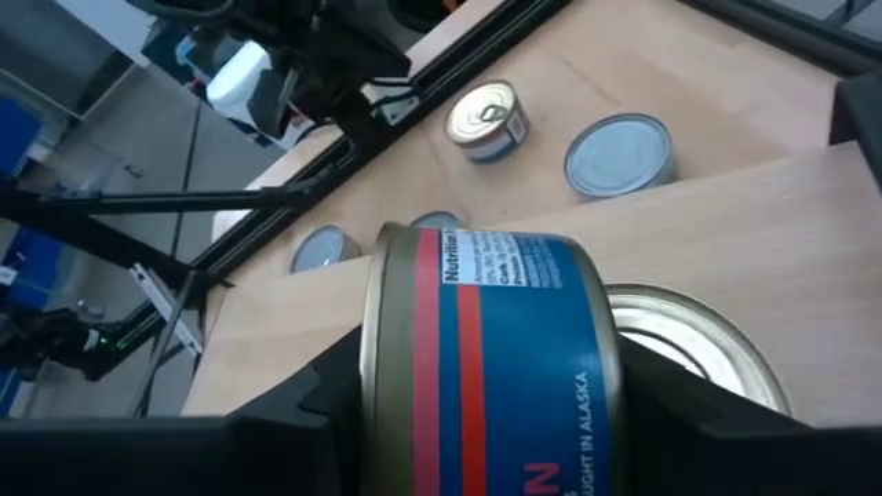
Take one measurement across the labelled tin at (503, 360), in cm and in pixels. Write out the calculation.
Actual size ≈ 4.2 cm
Edge pixels: (361, 360), (618, 360)
Size in the image = 618 - 361 = 257 px
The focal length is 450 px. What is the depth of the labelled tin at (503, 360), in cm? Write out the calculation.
Distance from the camera = focal length · actual size / size in the image = 450 · 4.2 / 257 = 7.4 cm
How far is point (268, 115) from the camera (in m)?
0.333
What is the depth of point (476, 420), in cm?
6.7
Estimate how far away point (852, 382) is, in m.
0.134
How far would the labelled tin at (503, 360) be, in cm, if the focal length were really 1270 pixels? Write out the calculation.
Distance from the camera = focal length · actual size / size in the image = 1270 · 4.2 / 257 = 20.8 cm
